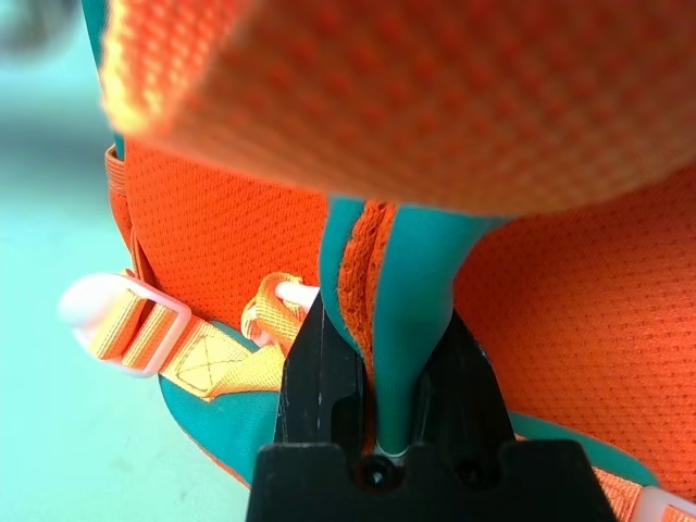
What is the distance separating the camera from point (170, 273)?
0.501ft

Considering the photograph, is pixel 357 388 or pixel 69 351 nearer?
pixel 357 388

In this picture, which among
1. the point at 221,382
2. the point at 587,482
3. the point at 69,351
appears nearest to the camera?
the point at 587,482

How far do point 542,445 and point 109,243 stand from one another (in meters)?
0.258

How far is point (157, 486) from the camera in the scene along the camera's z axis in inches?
7.23

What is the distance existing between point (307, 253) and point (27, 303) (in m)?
0.191

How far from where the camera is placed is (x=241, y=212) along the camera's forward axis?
138 millimetres

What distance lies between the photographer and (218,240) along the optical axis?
0.144 m

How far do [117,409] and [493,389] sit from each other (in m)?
0.188

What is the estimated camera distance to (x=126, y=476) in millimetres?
185

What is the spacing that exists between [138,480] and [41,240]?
158mm

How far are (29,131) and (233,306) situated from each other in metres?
0.272

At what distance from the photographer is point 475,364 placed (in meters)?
0.083

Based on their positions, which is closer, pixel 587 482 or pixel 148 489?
pixel 587 482

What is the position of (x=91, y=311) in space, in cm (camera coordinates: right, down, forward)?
(-8.0, 1.6, 13.6)

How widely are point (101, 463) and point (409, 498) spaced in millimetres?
183

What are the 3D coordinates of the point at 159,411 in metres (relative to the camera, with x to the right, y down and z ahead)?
(-0.086, 0.071, 0.201)

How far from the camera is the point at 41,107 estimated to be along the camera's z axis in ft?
1.067

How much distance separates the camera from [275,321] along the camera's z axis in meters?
0.129

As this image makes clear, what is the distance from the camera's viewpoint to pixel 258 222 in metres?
0.137

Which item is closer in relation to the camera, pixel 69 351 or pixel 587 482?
pixel 587 482

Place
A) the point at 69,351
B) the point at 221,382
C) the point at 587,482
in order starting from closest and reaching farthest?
the point at 587,482
the point at 221,382
the point at 69,351

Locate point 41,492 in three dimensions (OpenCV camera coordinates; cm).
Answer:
(-12.8, 9.9, 18.1)
